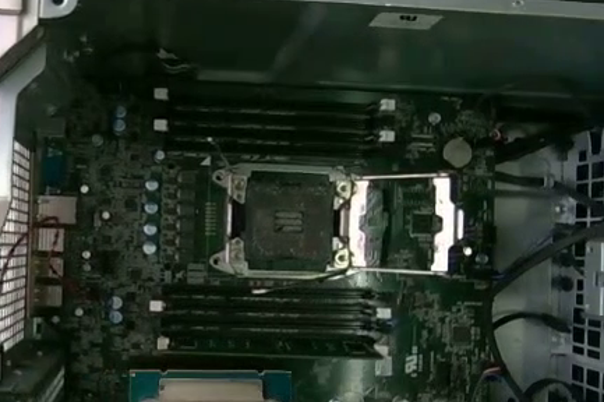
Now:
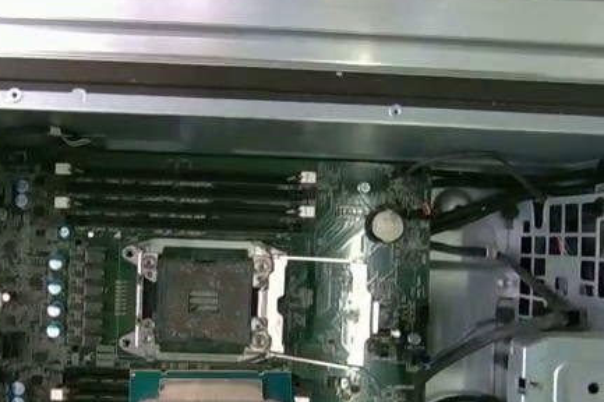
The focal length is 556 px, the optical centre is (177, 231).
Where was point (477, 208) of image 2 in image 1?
[536, 140]
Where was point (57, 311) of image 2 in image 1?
[154, 230]
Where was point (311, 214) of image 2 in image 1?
[391, 138]
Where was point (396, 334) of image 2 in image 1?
[467, 251]
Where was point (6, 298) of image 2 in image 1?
[106, 216]
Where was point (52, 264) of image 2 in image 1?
[148, 185]
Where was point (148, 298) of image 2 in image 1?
[237, 218]
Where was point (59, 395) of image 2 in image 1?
[158, 306]
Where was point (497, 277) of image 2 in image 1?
[553, 204]
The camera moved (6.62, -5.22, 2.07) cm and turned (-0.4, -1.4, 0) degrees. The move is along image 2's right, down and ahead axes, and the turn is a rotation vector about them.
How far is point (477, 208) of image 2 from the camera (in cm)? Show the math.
Match in image 1: (536, 140)
Lens distortion: small
With the camera's turn undone = (536, 140) rotated by (0.4, 1.4, 0) degrees = (556, 134)
Disparity in x = 556 - 477 = 79 px
Pixels from centre = 556 - 177 = 379 px
Depth = (focal length * move right - pixels from centre * move ahead) / disparity = (556 * 6.62 - 379 * 2.07) / 79 = (3680.72 - 784.53) / 79 = 2896.19 / 79 = 36.7 cm
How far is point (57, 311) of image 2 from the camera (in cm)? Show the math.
Match in image 1: (154, 230)
Lens distortion: small
With the camera's turn undone = (154, 230) rotated by (0.4, 1.4, 0) degrees = (168, 226)
Disparity in x = 168 - 57 = 111 px
Pixels from centre = 168 - 177 = -9 px
Depth = (focal length * move right - pixels from centre * move ahead) / disparity = (556 * 6.62 - (-9) * 2.07) / 111 = (3680.72 - (-18.63)) / 111 = 3699.35 / 111 = 33.3 cm
